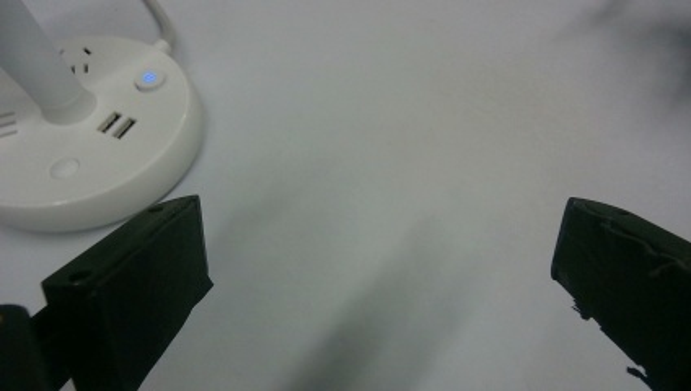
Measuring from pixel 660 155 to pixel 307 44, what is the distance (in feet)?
0.850

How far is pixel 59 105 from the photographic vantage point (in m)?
0.165

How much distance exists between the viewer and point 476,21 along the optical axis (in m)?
0.297

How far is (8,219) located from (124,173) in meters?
0.051

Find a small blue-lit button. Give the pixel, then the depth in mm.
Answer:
[149,79], 193 mm

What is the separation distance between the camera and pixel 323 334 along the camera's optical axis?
16.4cm

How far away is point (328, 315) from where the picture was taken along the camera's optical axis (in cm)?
16.9

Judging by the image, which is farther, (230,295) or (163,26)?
(163,26)

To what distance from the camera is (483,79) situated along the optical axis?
0.262 meters

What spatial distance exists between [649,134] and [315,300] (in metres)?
0.260

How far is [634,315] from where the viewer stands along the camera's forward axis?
67 mm

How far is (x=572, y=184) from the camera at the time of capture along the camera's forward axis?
221 mm

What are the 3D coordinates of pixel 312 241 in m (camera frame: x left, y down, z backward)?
(0.018, 0.024, -0.186)

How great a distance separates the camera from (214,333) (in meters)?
0.160

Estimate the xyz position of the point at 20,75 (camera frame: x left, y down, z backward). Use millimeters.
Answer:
(137, -51, -148)

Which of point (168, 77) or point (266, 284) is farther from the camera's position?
point (168, 77)

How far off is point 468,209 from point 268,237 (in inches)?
4.51

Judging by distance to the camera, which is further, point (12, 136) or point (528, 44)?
point (528, 44)
